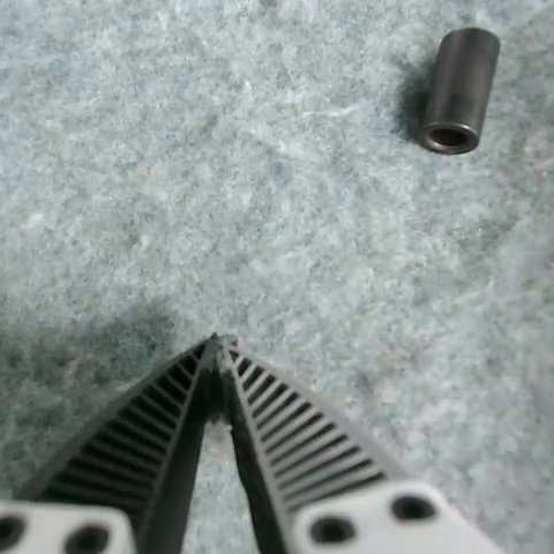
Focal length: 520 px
[INFO] length (the bare black sleeve): 4 cm
[INFO] camera range to the bare black sleeve: 15 cm
